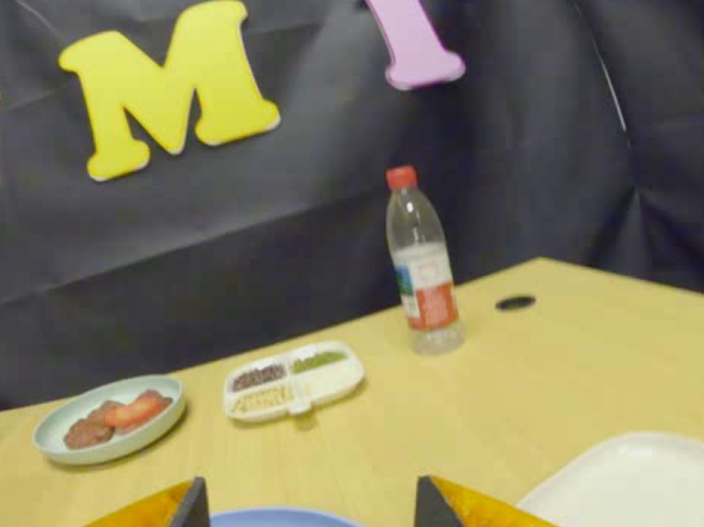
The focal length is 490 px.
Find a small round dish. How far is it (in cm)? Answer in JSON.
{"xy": [49, 436], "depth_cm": 51.6}
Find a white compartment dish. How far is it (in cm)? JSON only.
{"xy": [300, 386], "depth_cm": 53.2}
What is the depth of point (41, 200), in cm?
76.9
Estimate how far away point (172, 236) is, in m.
0.823
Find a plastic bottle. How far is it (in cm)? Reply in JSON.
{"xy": [415, 238], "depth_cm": 52.7}
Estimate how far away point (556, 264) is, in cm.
73.1
